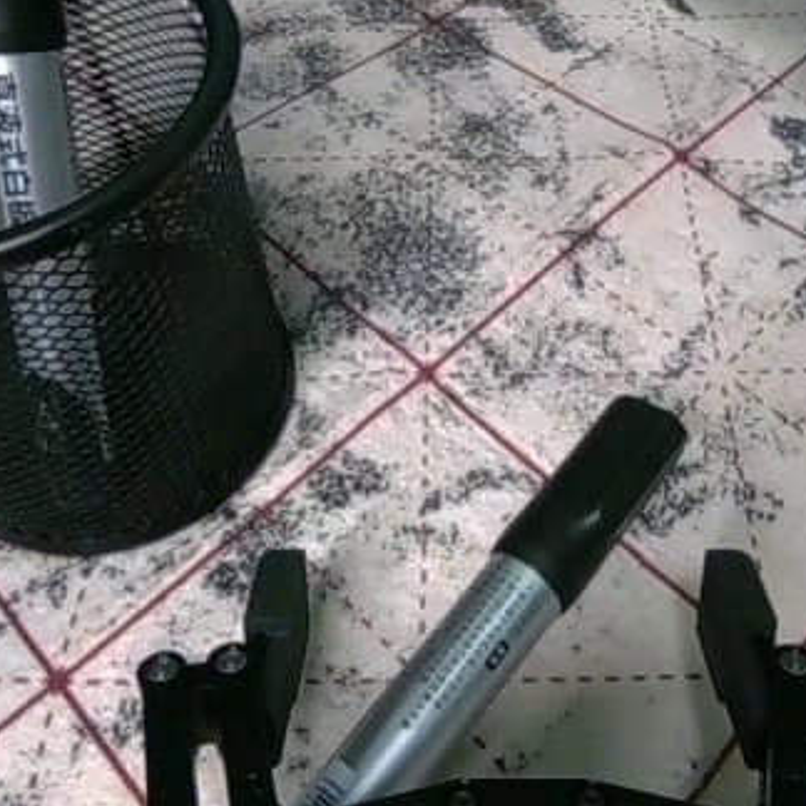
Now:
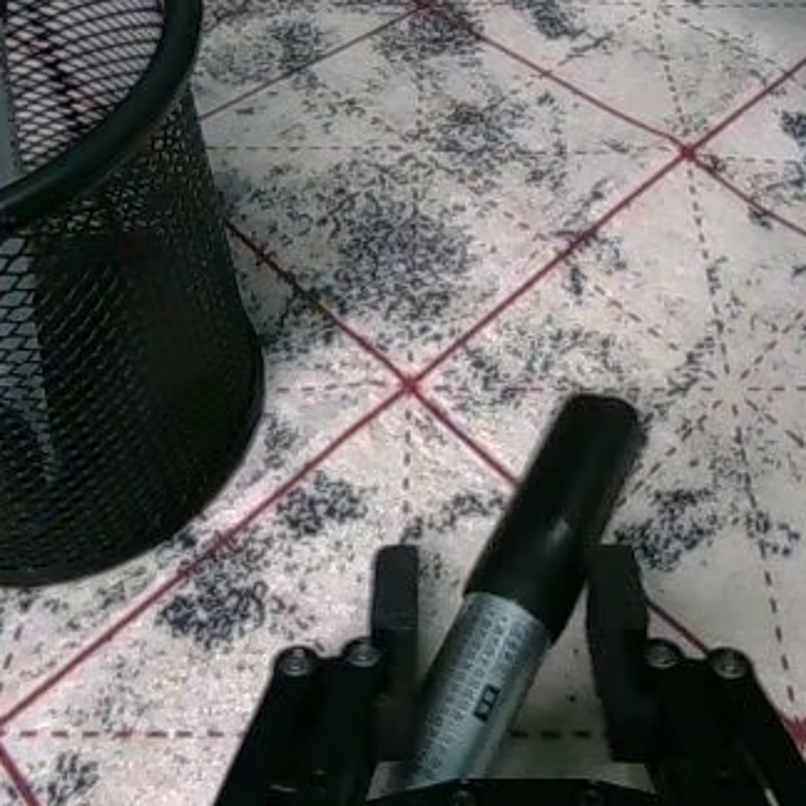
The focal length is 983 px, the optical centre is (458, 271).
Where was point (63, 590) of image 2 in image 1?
[119, 558]
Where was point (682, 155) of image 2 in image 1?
[677, 158]
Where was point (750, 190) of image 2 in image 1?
[740, 190]
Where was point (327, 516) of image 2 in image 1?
[354, 490]
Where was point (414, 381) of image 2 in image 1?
[431, 369]
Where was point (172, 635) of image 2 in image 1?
[218, 596]
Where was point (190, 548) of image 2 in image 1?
[231, 520]
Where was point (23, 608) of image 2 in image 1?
[85, 574]
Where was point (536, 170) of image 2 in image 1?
[540, 174]
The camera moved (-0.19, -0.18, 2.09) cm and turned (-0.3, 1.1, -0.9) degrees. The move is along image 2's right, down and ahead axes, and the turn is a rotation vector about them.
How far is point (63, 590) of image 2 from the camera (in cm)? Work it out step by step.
Match in image 1: (119, 558)
Lens distortion: small
With the camera's turn undone = (119, 558) rotated by (0.3, -1.1, 0.9) degrees = (94, 549)
Disparity in y = 549 - 590 = -41 px
Pixels from centre = 549 - 271 = 278 px
Depth = (focal length · move down - pixels from centre · move ahead) / disparity = (983 · (-0.18) - 278 · 2.09) / (-41) = (-176.94 - 581.02) / (-41) = -757.96 / (-41) = 18.5 cm
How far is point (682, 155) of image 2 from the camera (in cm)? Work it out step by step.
Match in image 1: (677, 158)
Lens distortion: small
With the camera's turn undone = (677, 158) rotated by (0.3, -1.1, 0.9) degrees = (659, 157)
Disparity in x = 659 - 682 = -23 px
Pixels from centre = 659 - 458 = 201 px
Depth = (focal length · move right - pixels from centre · move ahead) / disparity = (983 · (-0.19) - 201 · 2.09) / (-23) = (-186.77 - 420.09) / (-23) = -606.86 / (-23) = 26.4 cm
